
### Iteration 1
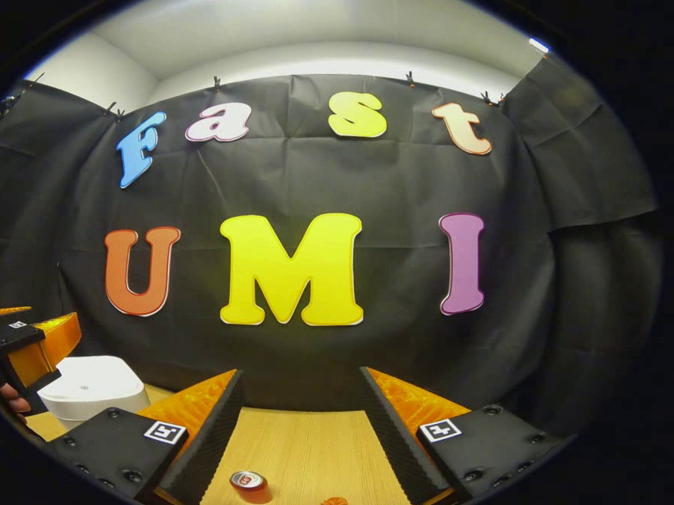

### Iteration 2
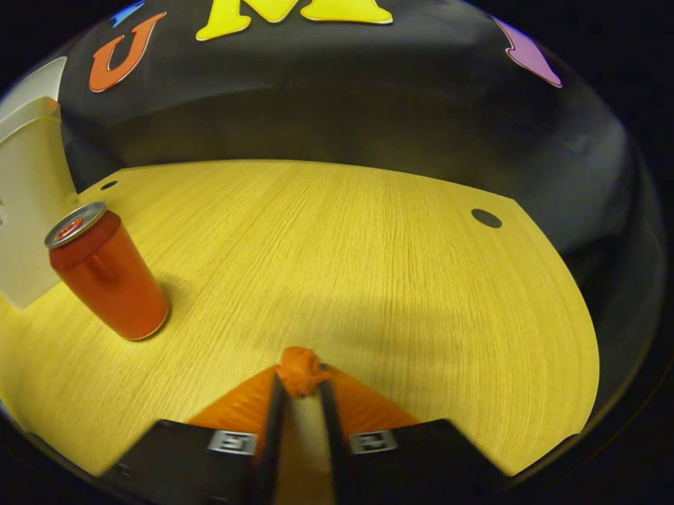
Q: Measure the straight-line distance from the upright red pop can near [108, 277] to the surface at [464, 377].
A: 26.5 cm
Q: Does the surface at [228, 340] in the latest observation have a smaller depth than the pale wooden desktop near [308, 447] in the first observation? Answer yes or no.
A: yes
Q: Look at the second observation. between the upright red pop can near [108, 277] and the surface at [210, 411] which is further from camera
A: the upright red pop can near [108, 277]
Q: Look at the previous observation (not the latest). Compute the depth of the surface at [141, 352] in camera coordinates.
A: 49.6 cm
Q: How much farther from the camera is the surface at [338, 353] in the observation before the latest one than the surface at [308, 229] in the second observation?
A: 28.0 cm
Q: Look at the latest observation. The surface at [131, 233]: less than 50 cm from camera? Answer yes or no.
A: yes
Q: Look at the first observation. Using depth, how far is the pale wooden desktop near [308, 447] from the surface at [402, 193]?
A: 79.0 cm
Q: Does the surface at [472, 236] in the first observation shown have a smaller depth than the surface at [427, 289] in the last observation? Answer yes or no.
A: no
